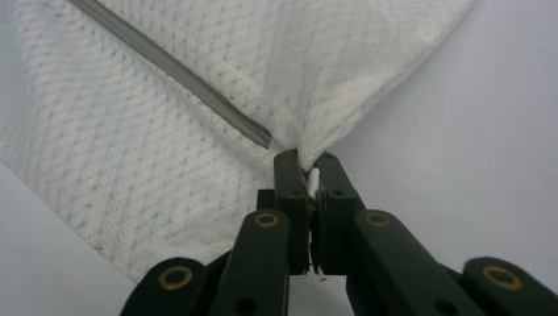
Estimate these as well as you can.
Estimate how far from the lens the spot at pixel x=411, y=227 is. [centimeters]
12
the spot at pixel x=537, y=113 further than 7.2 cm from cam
Yes
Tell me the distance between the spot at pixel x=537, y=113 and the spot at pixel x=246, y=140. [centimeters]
14
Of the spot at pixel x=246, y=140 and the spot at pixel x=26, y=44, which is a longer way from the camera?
spot at pixel x=26, y=44
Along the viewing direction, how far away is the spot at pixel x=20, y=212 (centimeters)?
14
